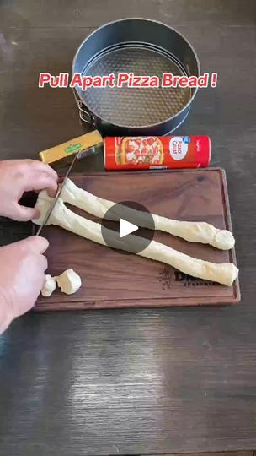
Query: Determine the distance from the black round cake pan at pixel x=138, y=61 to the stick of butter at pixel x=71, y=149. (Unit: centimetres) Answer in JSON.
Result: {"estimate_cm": 24}
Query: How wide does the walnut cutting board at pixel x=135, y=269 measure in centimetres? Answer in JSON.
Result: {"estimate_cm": 25}
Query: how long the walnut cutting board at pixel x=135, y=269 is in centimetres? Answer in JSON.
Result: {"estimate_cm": 37}
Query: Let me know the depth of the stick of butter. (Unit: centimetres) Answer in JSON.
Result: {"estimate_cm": 140}
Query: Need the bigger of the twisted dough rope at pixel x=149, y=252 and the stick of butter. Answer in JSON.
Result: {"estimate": "twisted dough rope"}
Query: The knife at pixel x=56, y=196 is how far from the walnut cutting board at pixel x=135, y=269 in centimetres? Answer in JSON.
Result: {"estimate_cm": 19}
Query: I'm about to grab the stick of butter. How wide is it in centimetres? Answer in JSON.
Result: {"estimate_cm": 3}
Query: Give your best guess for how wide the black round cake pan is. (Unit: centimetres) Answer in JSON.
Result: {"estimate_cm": 23}
